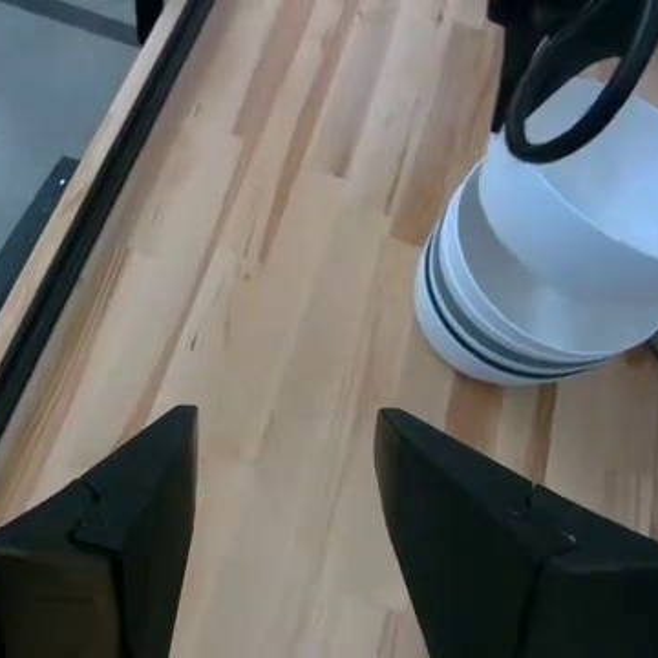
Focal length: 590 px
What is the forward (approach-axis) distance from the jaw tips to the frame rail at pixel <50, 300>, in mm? Approximately 352 millimetres
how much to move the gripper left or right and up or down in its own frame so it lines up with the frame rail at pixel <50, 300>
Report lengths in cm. 16.4 centimetres to the left, 7.9 centimetres down
